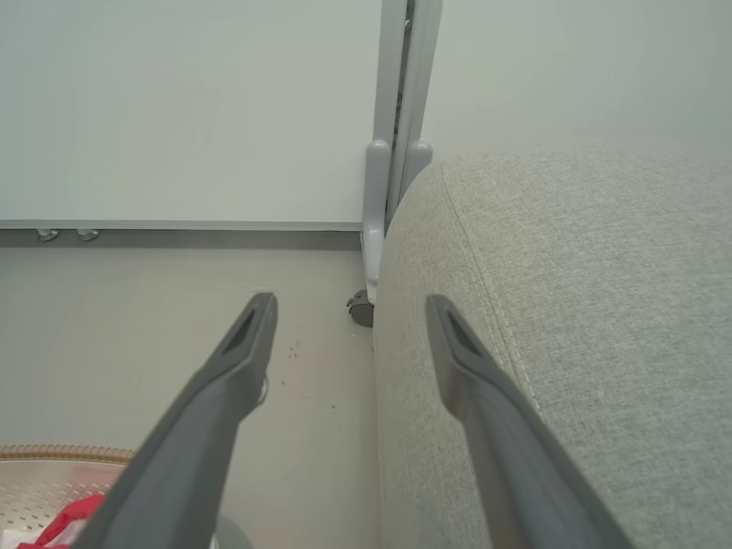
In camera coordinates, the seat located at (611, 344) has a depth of 0.172 m.
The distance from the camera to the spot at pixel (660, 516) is 0.125 m.
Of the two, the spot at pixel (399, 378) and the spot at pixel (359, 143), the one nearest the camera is the spot at pixel (399, 378).
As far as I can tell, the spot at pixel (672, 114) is 0.606 m from the camera.
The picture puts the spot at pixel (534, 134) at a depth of 0.614 m.
